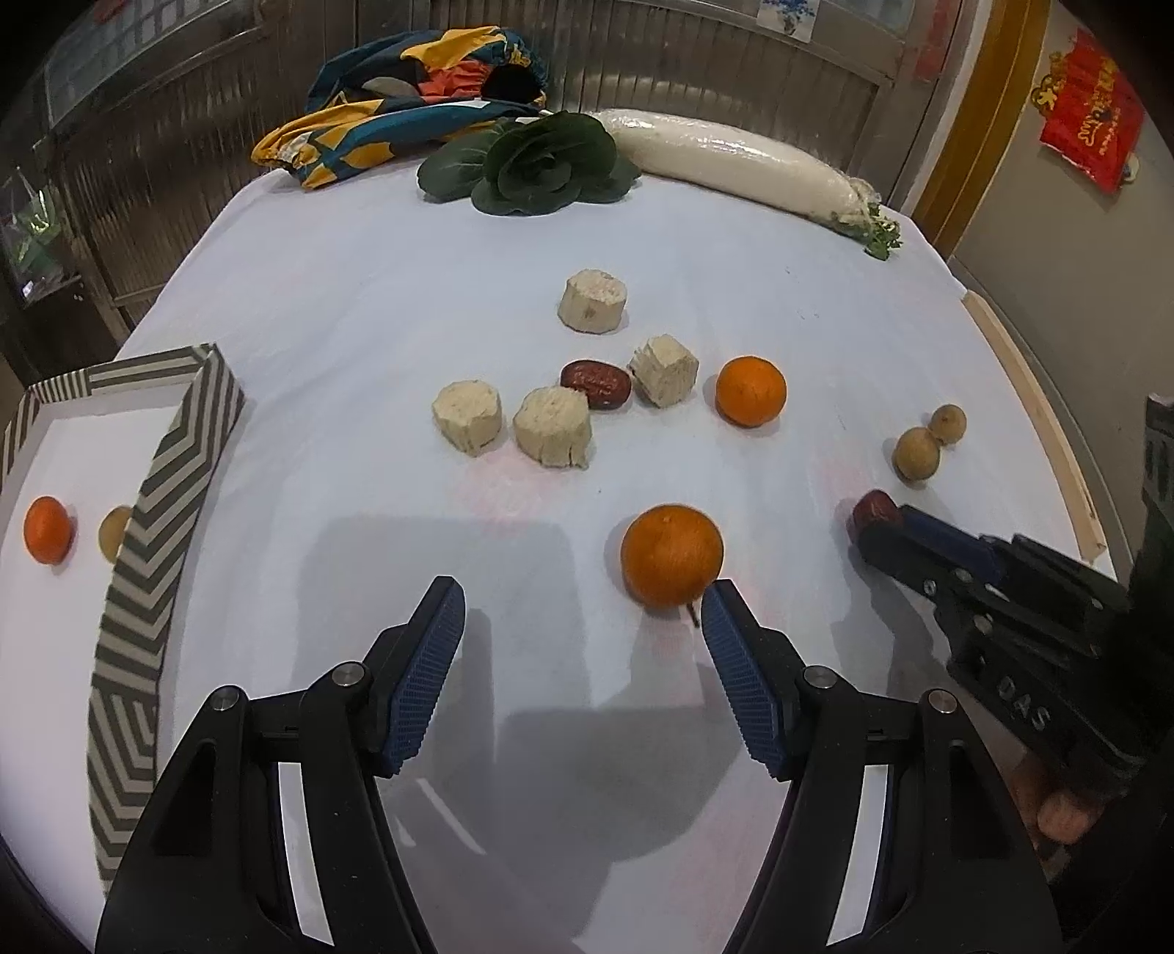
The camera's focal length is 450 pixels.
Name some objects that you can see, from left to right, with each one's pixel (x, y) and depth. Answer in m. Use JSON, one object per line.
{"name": "beige yam chunk", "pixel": [468, 414], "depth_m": 0.161}
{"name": "green leafy vegetable", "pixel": [545, 165], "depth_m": 0.290}
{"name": "beige yam chunk", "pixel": [552, 425], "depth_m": 0.160}
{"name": "beige yam chunk", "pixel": [593, 301], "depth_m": 0.201}
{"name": "beige yam chunk", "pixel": [663, 370], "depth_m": 0.176}
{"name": "orange fruit", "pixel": [670, 553], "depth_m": 0.127}
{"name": "white daikon radish", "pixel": [730, 160], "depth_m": 0.320}
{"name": "orange fruit", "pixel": [751, 391], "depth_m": 0.179}
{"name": "green leafy vegetable", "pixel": [880, 235], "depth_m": 0.334}
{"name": "small brown longan", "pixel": [916, 456], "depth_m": 0.178}
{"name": "small brown longan", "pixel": [948, 423], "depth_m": 0.199}

